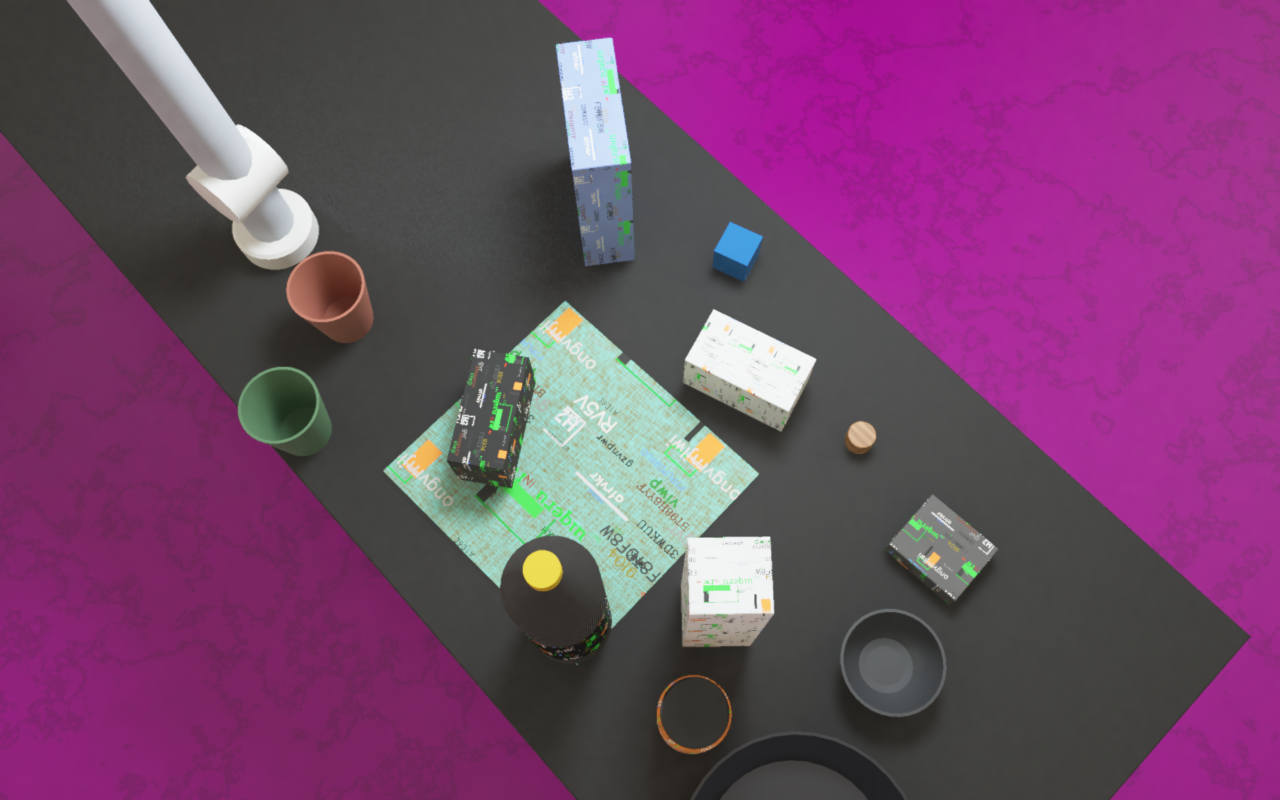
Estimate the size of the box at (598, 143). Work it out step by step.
Actual size ≈ 25.5 cm
Endpoints: (585, 41), (613, 261)
Apparent size = √((613 - 585)² + (261 - 41)²) = 222 px
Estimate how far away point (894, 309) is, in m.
1.956
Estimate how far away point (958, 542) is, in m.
1.134
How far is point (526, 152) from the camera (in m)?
1.332
